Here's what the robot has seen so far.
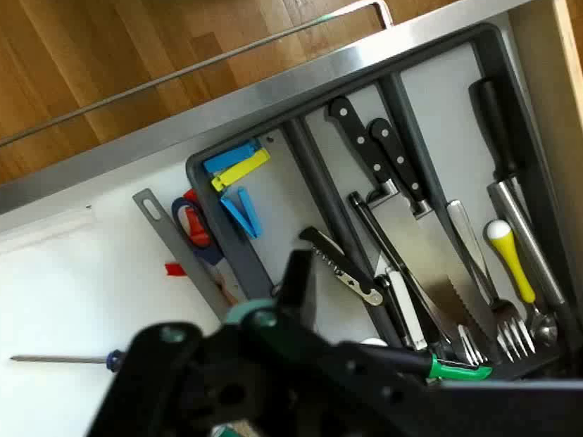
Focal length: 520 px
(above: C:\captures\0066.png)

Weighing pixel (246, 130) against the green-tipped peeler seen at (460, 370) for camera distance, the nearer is pixel (246, 130).
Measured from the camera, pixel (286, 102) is 50 cm away.
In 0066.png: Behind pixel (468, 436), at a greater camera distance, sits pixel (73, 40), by 127 cm.
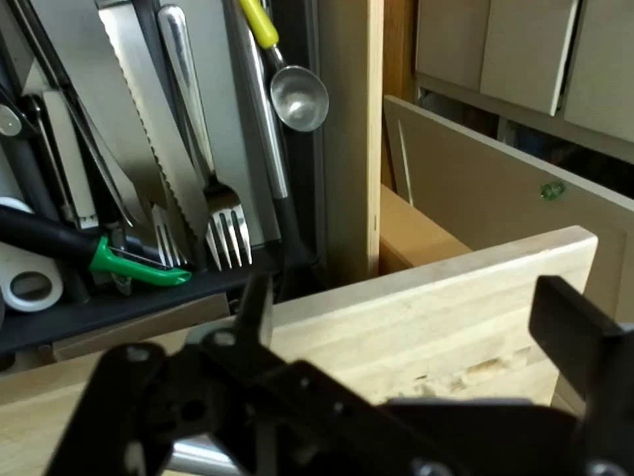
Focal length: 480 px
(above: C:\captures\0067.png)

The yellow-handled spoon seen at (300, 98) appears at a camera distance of 37 cm.
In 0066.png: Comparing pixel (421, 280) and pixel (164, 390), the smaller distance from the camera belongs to pixel (164, 390).
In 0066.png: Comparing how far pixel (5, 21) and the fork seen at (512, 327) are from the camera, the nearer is the fork seen at (512, 327).
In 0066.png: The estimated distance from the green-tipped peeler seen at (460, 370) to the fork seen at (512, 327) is 8 cm.
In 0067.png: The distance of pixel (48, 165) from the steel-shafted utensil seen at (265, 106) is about 17 cm.
